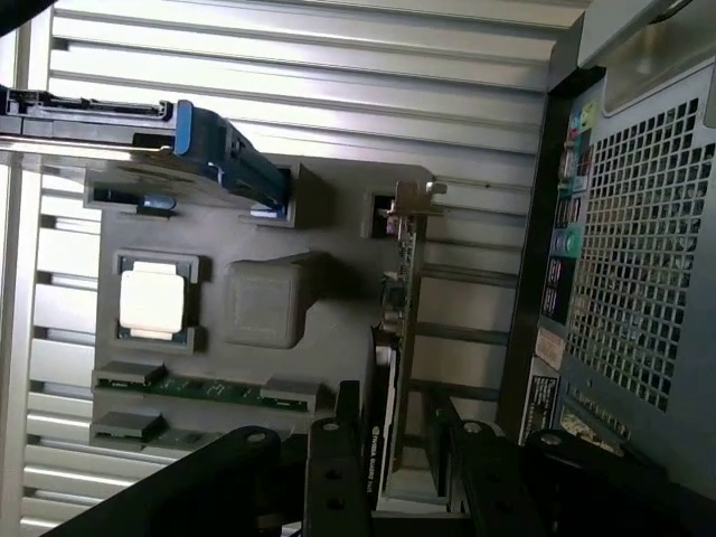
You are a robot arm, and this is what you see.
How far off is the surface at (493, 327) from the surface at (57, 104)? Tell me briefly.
Estimated: 260 mm.

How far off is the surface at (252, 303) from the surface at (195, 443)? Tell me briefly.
Estimated: 191 mm.

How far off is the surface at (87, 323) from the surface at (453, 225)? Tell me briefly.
Estimated: 264 mm.

